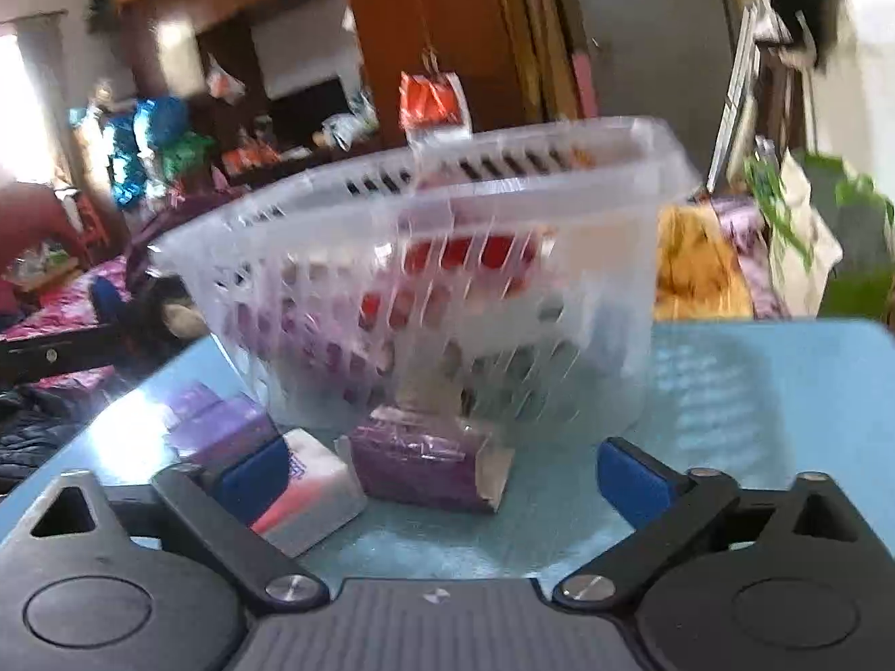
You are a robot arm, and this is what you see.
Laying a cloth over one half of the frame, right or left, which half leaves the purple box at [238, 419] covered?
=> left
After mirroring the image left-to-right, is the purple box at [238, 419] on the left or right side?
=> right
